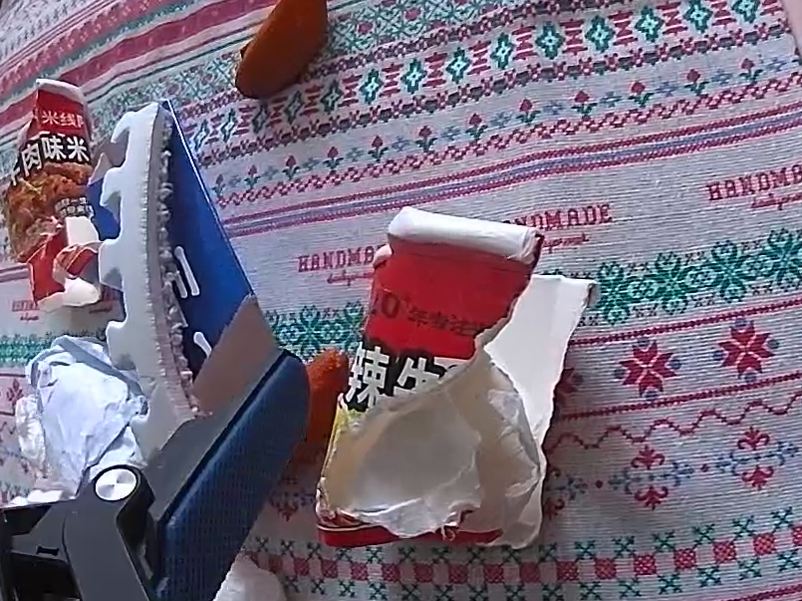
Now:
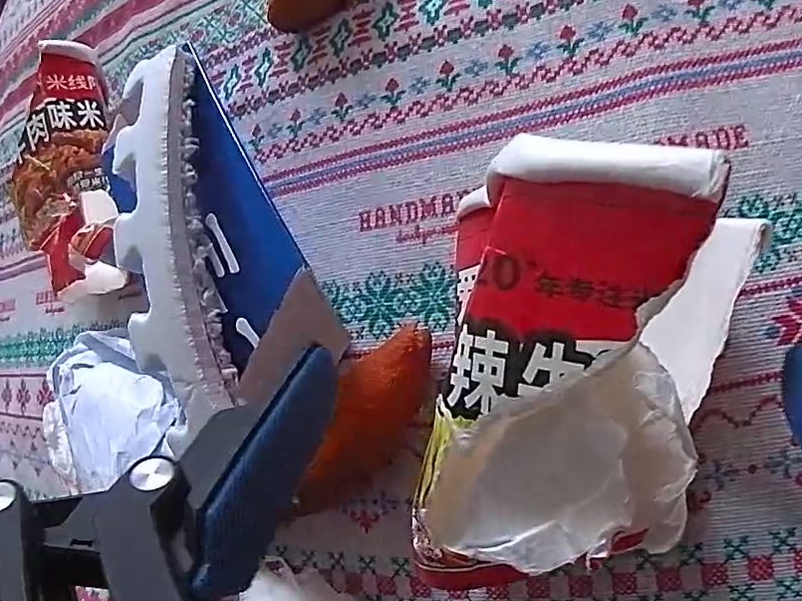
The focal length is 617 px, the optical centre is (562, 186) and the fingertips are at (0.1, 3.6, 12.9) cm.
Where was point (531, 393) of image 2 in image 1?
[403, 394]
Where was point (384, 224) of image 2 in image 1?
[318, 267]
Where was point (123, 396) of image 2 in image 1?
[93, 391]
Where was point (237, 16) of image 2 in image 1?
[209, 76]
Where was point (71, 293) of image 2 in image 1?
[49, 303]
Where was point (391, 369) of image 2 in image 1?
[314, 382]
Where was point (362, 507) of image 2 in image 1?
[284, 499]
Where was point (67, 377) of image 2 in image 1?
[45, 372]
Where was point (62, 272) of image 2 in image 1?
[44, 284]
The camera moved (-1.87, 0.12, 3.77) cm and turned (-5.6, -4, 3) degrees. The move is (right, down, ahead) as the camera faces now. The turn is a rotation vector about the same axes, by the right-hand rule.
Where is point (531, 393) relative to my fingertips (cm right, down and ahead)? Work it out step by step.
In image 1: (403, 394)
Lens distortion: too large to triangulate
Depth ≈ 9.3 cm
Right of the camera ≈ -0.5 cm
Down from the camera ≈ 3.3 cm
Offset = (right, down, depth) - fingertips = (-0.5, 3.3, 9.3) - (0.1, 3.6, 12.9) = (-0.6, -0.3, -3.6) cm
Between the fingers? maybe
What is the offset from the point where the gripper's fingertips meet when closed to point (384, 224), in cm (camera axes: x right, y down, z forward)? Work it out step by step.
In image 1: (318, 267)
Lens distortion: too large to triangulate
Depth ≈ 17.2 cm
Right of the camera = (x - centre x) · depth / focal length = (384 - 562) · 17.2 / 617 = -5.0 cm
Down from the camera = (y - centre y) · depth / focal length = (224 - 186) · 17.2 / 617 = 1.1 cm
Offset = (right, down, depth) - fingertips = (-5.0, 1.1, 17.2) - (0.1, 3.6, 12.9) = (-5.1, -2.5, 4.3) cm
Between the fingers? no
